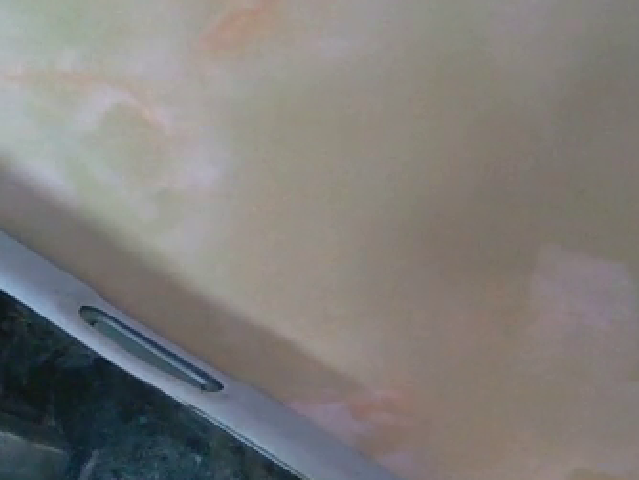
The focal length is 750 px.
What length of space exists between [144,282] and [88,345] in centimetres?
1.2

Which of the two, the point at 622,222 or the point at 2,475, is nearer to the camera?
the point at 622,222

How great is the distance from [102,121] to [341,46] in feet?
0.103

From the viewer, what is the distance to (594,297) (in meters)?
0.083

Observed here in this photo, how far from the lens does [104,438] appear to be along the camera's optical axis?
0.333 ft

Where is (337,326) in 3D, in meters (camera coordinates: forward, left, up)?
(0.091, -0.002, -0.011)

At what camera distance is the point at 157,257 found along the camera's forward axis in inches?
3.74

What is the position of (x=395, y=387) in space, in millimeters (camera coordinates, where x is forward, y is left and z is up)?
(91, -9, -18)

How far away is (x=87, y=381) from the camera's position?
0.100 meters

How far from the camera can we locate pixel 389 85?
84 mm

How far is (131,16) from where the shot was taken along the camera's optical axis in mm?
90

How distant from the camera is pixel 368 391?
92mm

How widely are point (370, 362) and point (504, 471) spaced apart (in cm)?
2.1

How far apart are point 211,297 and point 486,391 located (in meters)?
0.036

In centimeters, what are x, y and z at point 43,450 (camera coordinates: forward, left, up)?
(10.4, 3.8, -2.9)

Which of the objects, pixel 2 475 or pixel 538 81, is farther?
pixel 2 475

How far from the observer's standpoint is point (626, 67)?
7.7 cm

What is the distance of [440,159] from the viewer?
84mm

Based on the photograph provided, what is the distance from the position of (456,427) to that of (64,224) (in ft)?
0.183

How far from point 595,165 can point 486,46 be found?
0.018 m
